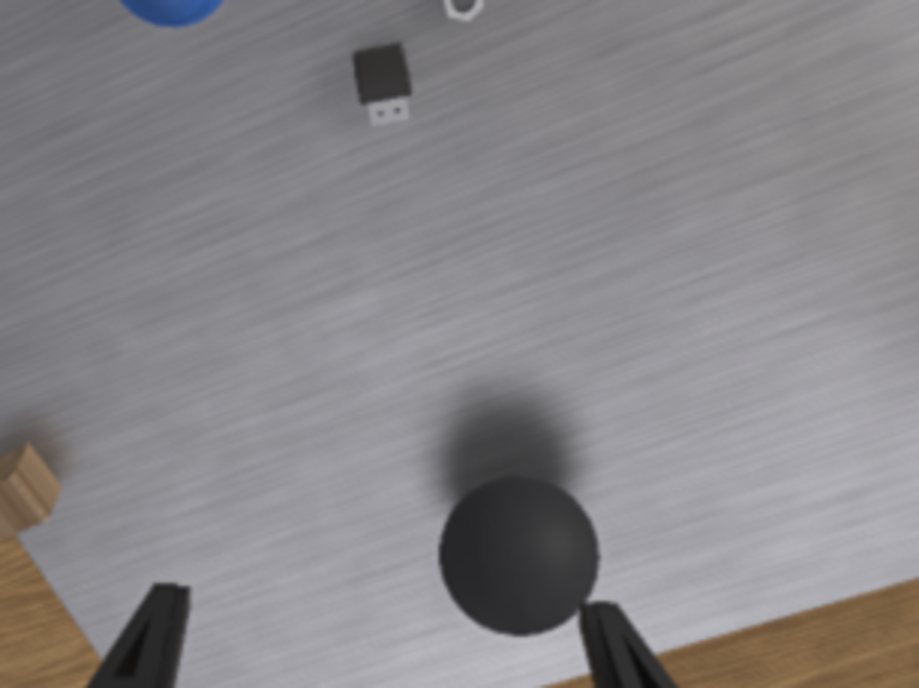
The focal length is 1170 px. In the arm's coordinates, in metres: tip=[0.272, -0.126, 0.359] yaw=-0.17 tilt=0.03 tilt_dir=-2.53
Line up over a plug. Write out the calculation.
Plug: at (382, 82)
Going straight down, the gripper lands at: (388, 99)
Gap right in the image ≈ -0.002 m
Gap up in the image ≈ 0.006 m
Image right, in the arm's axes = (cos(yaw), sin(yaw)) = (cos(-0.17), sin(-0.17)) = (0.986, -0.169)
Image up, in the arm's axes = (-sin(yaw), cos(yaw)) = (0.169, 0.986)
Move = gap right × image right + gap up × image up = -0.002 × (0.986, -0.169) + 0.006 × (0.169, 0.986) = (-0.001, 0.006) m
Target = tip + move = (0.272, -0.126) + (-0.001, 0.006) = (0.271, -0.120) m
Distance to move = √((-0.001)² + 0.006²) = 0.006 m
Lined up to begin with (within 0.02 m)? 0.006 < 0.02, so yes
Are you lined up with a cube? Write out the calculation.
Cube: at (13, 494)
Going straight down, the gripper lands at: (388, 99)
Gap right in the image ≈ -0.146 m
Gap up in the image ≈ -0.170 m
Image right, in the arm's axes = (cos(yaw), sin(yaw)) = (cos(-0.17), sin(-0.17)) = (0.986, -0.169)
Image up, in the arm's axes = (-sin(yaw), cos(yaw)) = (0.169, 0.986)
Move = gap right × image right + gap up × image up = -0.146 × (0.986, -0.169) + (-0.170) × (0.169, 0.986) = (-0.173, -0.143) m
Target = tip + move = (0.272, -0.126) + (-0.173, -0.143) = (0.099, -0.269) m
Distance to move = √((-0.173)² + (-0.143)²) = 0.224 m
Lined up (within 0.02 m)? 0.224 ≥ 0.02, so no
